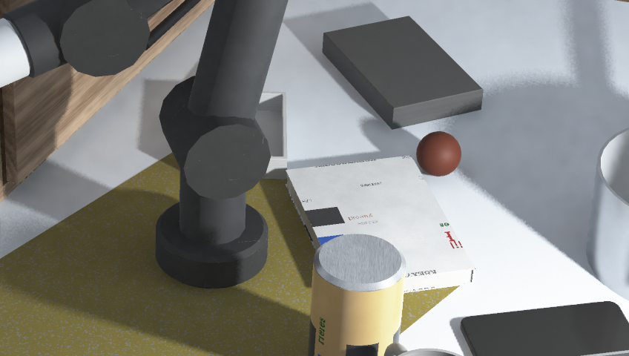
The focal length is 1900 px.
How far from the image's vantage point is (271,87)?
1923 mm

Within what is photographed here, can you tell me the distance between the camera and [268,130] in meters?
1.85

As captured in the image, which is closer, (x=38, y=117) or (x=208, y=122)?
(x=208, y=122)

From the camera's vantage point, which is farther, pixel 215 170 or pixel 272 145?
pixel 272 145

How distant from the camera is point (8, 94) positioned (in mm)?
1680

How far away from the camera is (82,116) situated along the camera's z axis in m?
1.82

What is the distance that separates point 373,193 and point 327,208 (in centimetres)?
5.1

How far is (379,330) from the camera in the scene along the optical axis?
150.9 centimetres

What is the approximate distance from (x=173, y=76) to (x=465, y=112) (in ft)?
0.98

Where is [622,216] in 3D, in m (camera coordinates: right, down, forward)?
(0.264, 0.033, 1.626)

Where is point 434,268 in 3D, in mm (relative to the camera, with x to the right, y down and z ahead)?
(105, 79, 1658)

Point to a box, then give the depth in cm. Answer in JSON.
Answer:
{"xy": [402, 72], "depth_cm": 191.3}

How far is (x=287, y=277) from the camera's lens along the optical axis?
1664mm

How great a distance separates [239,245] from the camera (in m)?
1.64

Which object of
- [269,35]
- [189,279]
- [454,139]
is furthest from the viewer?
[454,139]

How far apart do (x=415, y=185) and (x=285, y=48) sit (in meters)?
0.29

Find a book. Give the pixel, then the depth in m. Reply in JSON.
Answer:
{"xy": [384, 213], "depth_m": 1.722}

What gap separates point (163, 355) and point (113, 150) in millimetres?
310

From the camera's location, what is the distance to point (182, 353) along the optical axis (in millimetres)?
1572
